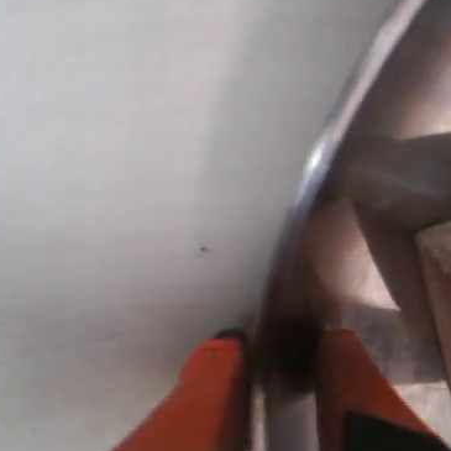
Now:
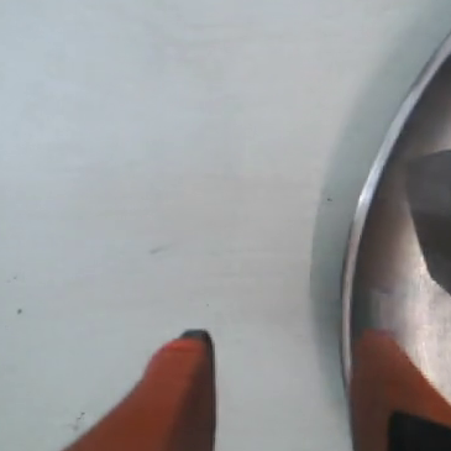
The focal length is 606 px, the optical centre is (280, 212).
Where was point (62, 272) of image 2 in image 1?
out of view
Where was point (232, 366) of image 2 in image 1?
out of view
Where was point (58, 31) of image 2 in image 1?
out of view
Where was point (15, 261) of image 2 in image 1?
out of view
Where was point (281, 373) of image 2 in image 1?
out of view
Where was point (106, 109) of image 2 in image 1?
out of view
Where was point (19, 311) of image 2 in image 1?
out of view
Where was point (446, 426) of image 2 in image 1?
on the gripper
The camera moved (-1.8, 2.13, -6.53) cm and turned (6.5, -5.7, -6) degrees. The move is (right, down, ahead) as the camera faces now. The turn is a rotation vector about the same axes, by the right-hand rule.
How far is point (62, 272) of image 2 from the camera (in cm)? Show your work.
In image 1: out of view, so can't triangulate
Depth ≈ 18.9 cm
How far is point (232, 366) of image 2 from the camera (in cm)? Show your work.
In image 1: out of view, so can't triangulate
Depth ≈ 20.3 cm
